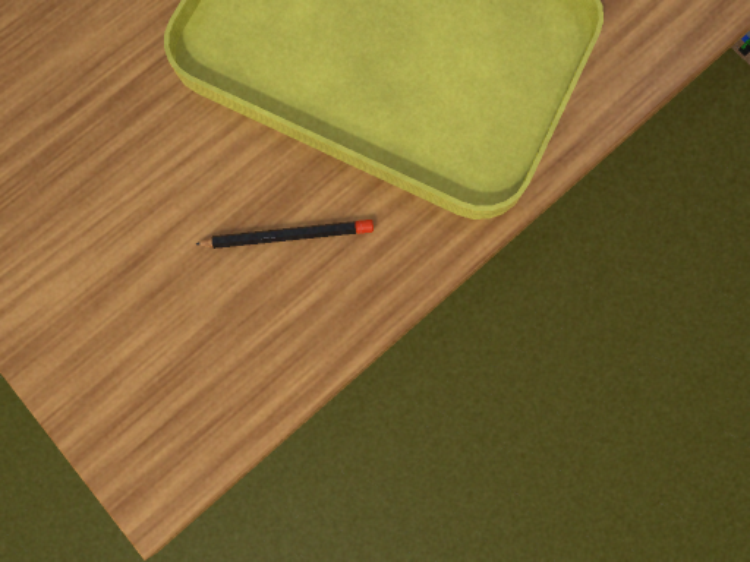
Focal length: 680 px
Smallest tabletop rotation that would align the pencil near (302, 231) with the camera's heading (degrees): 85
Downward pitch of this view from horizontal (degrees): 79
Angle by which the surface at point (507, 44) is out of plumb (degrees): 90
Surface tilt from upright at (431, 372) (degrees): 90
